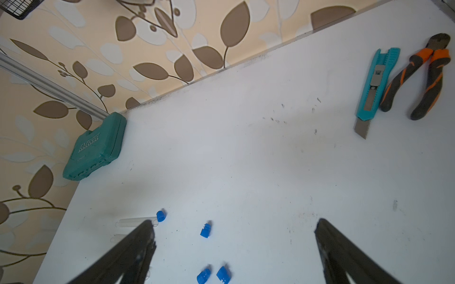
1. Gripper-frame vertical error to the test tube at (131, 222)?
It's 0.281m down in the gripper's frame.
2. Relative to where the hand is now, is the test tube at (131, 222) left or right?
Hmm, left.
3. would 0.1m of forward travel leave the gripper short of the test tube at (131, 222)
Yes.
